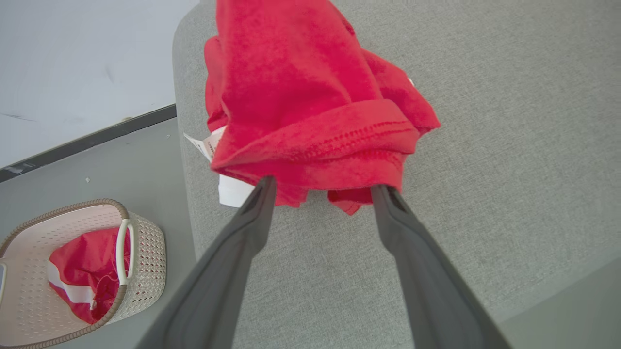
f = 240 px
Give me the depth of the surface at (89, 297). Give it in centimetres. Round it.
Roughly 44 cm.
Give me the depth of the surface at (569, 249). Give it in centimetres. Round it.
Roughly 13 cm.
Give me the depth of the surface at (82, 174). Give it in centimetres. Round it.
Roughly 64 cm.
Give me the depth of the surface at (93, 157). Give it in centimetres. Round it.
Roughly 65 cm.
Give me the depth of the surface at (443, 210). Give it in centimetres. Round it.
Roughly 15 cm.
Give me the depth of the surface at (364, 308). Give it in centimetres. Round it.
Roughly 14 cm.
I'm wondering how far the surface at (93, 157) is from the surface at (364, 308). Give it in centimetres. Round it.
Roughly 83 cm.
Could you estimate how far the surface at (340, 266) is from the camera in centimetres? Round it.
Roughly 15 cm.
